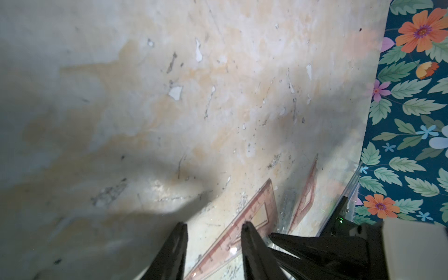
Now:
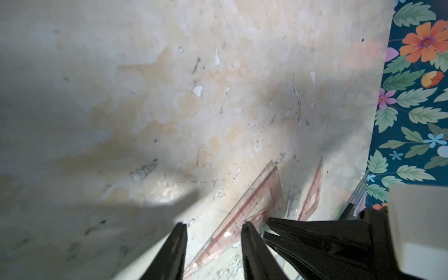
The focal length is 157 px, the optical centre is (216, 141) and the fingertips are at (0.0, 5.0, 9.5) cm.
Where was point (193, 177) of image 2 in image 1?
[175, 193]
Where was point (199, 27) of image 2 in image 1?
[174, 14]
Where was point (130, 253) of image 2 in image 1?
out of view
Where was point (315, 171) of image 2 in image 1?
[310, 169]
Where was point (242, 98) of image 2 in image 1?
[230, 99]
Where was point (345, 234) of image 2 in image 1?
[344, 251]
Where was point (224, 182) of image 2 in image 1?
[212, 193]
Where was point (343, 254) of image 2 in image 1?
[342, 272]
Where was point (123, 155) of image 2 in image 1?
[78, 179]
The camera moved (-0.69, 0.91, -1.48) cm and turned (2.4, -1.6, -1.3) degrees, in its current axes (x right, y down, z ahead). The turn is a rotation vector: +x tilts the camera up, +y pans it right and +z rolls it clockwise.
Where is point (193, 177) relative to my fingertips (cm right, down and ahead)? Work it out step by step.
In image 1: (175, 193)
Lens distortion: small
Without the rotation = (175, 193) rotated by (-2.4, 1.6, 1.3) degrees = (178, 199)
Disparity in y = 199 - 177 = 22 px
Pixels from centre = 199 - 141 = 58 px
Depth = (focal length · move down - pixels from centre · move ahead) / disparity = (157 · 0.91 - 58 · (-1.48)) / 22 = (142.87 - (-85.84)) / 22 = 228.71 / 22 = 10.4 cm
Right of the camera = (x - centre x) · depth / focal length = (193 - 216) · 10.4 / 157 = -1.5 cm
Down from the camera = (y - centre y) · depth / focal length = (177 - 141) · 10.4 / 157 = 2.4 cm
Offset = (right, down, depth) - fingertips = (-1.5, 2.4, 10.4) - (0.0, 5.0, 9.5) = (-1.5, -2.6, 0.9) cm
Would the fingertips close on that exact spot? no
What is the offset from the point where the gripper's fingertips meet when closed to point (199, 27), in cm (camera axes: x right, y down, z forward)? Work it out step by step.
In image 1: (174, 14)
Lens distortion: small
Without the rotation = (174, 14) rotated by (-2.4, 1.6, 1.3) degrees = (183, 24)
Disparity in x = 183 - 199 = -16 px
Pixels from centre = 183 - 216 = -33 px
Depth = (focal length · move right - pixels from centre · move ahead) / disparity = (157 · (-0.69) - (-33) · (-1.48)) / (-16) = (-108.33 - 48.84) / (-16) = -157.17 / (-16) = 9.8 cm
Right of the camera ≈ -1.0 cm
Down from the camera ≈ -6.7 cm
Offset = (right, down, depth) - fingertips = (-1.0, -6.7, 9.8) - (0.0, 5.0, 9.5) = (-1.0, -11.7, 0.3) cm
Would the fingertips close on that exact spot? no
